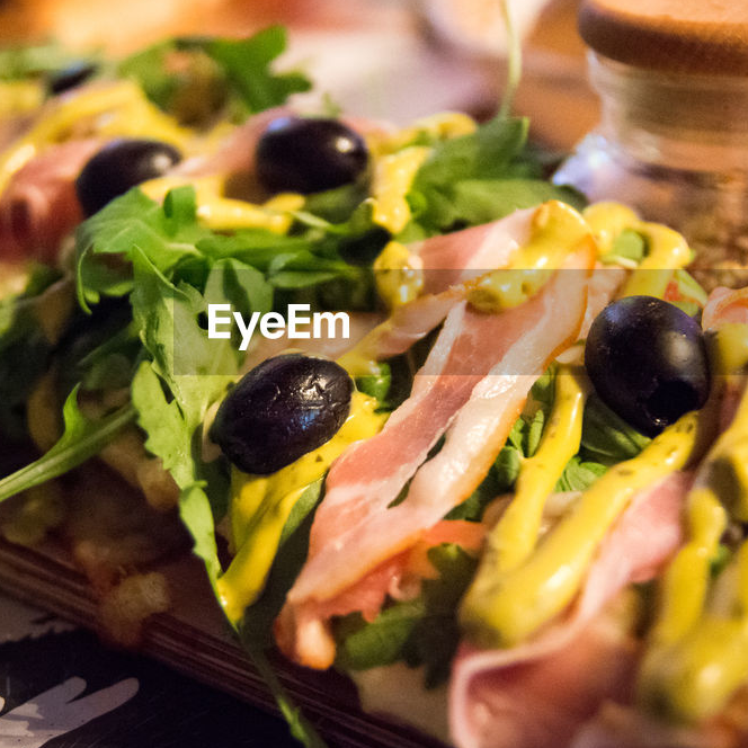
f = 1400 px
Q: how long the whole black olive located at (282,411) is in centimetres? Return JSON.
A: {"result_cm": 2.3}
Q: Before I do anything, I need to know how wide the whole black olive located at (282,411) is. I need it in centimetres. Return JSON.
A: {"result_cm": 1.6}
